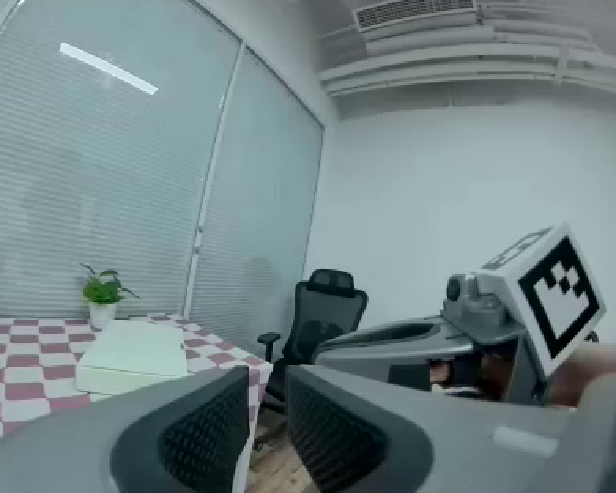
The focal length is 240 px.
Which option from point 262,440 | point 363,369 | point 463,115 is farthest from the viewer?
point 463,115

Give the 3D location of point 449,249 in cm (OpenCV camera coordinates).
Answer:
(108.3, 1.9, 173.1)

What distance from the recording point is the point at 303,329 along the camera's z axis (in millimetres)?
1646

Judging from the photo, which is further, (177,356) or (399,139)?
(399,139)

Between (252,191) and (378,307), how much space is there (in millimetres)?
1284

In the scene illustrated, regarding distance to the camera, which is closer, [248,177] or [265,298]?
[248,177]

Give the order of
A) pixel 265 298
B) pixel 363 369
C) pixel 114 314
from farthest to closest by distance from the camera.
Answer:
pixel 265 298, pixel 114 314, pixel 363 369

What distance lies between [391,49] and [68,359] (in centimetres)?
269.9

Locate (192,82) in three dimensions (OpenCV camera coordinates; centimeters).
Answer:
(-54.6, -83.7, 97.0)

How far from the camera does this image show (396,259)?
1.855m

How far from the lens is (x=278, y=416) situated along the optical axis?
1458mm

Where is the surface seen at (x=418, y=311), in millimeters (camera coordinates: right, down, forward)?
(841, 478, 1726)

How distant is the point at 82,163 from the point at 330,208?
1795 mm

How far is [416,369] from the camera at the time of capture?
128mm

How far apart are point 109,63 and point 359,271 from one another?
2011 millimetres

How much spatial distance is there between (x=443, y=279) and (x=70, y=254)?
7.168ft

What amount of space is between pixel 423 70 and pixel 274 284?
2.129m

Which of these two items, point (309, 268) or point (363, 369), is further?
point (309, 268)

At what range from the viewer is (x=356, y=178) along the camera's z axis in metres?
2.080

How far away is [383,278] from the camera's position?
73.31 inches

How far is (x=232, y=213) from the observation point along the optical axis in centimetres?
130.2

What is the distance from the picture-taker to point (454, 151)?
184.2 cm

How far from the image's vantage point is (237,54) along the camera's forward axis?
1190 mm
